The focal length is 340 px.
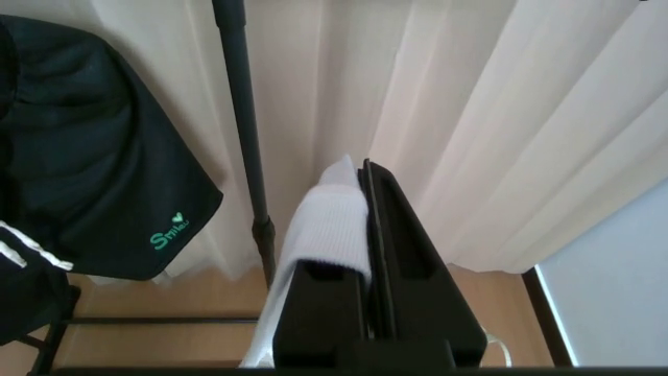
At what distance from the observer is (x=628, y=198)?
2.963ft

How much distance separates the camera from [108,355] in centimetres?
112.7

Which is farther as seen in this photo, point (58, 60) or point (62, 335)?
point (62, 335)

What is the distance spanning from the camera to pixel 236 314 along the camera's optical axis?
1243 millimetres

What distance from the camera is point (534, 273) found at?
1361mm

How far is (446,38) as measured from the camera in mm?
523

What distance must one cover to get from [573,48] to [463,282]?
1.063m

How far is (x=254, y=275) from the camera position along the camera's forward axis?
1.345 metres

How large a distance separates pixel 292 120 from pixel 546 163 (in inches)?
23.00

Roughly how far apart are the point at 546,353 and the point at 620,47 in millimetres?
1165

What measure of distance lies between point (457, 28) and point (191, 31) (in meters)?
0.409

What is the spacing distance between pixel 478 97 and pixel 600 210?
646 mm

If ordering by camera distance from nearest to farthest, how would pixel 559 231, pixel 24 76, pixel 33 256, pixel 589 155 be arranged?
pixel 24 76, pixel 33 256, pixel 589 155, pixel 559 231

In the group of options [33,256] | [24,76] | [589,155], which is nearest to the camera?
[24,76]

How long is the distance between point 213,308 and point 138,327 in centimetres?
25.6

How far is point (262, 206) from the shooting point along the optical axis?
45.3 cm

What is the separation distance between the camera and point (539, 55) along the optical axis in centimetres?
54.1

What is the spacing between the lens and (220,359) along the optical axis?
1.143 m

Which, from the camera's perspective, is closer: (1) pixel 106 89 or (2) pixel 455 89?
(1) pixel 106 89

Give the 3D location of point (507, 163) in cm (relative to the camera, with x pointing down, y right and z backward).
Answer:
(-5.7, 40.2, -78.0)

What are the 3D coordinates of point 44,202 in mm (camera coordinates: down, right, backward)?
(19, -394, -464)

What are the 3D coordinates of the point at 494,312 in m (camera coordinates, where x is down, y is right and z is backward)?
(0.490, 0.638, -1.340)

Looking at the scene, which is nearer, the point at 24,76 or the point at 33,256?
the point at 24,76
